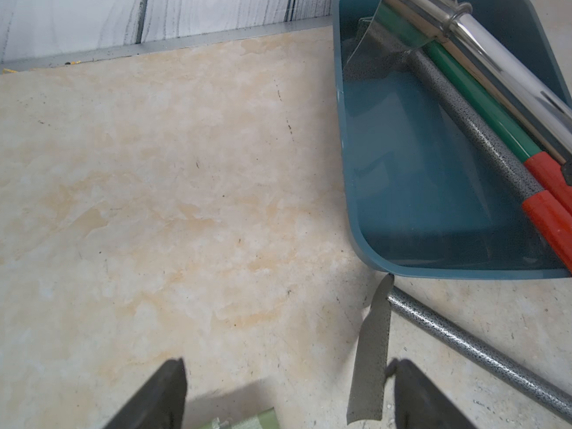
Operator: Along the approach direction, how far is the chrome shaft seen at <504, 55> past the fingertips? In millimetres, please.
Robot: 250 millimetres
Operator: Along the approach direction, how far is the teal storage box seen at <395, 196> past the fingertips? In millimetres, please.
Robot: 247 millimetres
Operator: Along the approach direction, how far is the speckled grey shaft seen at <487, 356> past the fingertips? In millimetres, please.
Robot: 119 millimetres
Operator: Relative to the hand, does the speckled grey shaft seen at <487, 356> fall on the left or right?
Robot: right
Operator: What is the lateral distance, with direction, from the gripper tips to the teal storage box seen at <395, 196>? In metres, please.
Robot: 0.134 metres right
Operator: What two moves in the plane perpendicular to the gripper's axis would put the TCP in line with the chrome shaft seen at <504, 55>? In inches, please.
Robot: 8.5 inches right / 3.1 inches up
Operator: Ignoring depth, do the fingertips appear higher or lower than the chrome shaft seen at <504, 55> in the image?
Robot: lower
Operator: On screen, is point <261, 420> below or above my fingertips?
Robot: below
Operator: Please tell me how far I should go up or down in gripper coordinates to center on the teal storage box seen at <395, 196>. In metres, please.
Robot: 0.061 metres down
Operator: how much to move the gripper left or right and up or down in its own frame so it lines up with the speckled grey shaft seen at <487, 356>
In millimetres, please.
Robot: 190 millimetres right / 152 millimetres down
